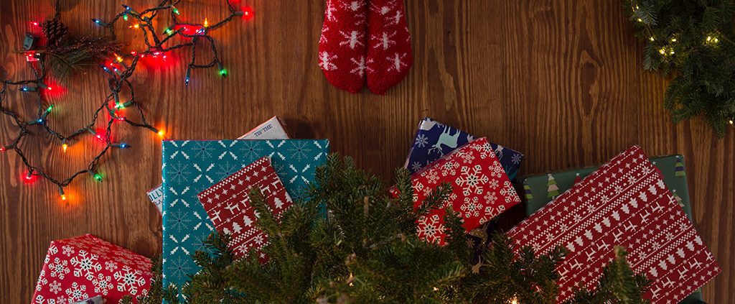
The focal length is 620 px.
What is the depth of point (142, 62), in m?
1.37
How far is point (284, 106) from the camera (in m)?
1.36
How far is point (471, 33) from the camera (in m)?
1.37
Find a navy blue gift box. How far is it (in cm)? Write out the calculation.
Location: (448, 142)
Endpoints: (414, 141), (522, 158)
Apparent size = √((522 − 414)² + (158 − 141)²) = 109 px
True size ≈ 23.0 cm
Depth = focal length × true size / apparent size = 620 × 23.0 / 109 = 130.8 cm
